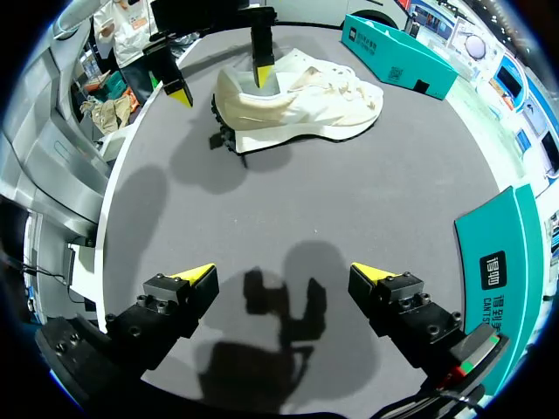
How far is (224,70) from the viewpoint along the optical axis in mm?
179

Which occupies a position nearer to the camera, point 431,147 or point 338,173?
point 338,173

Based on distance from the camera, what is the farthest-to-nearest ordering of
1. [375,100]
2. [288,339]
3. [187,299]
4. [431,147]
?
[431,147], [375,100], [288,339], [187,299]

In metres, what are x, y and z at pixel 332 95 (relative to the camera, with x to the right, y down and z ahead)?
(0.067, -0.144, 0.218)

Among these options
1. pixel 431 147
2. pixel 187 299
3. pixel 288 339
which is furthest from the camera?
pixel 431 147

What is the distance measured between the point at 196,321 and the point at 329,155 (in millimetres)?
259

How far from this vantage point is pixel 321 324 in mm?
174

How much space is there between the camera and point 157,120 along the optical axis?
31.1 centimetres

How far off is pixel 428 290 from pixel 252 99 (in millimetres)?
353

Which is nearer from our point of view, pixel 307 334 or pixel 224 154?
pixel 307 334

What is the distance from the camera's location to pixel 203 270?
0.09m

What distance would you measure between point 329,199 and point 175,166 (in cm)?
24.2

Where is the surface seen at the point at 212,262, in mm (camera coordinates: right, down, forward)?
(-85, 74, 203)

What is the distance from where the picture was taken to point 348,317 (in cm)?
17.6

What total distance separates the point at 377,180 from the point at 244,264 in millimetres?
218

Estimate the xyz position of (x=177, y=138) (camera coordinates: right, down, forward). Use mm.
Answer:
(-192, -113, 284)

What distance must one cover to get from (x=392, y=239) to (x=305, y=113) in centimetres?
20.6

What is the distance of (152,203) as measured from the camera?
23.2cm

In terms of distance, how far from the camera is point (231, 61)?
412mm

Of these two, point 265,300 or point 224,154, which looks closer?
point 265,300

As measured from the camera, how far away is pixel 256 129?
0.25m

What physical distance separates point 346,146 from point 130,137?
18.00 inches

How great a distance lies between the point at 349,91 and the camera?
0.23 metres
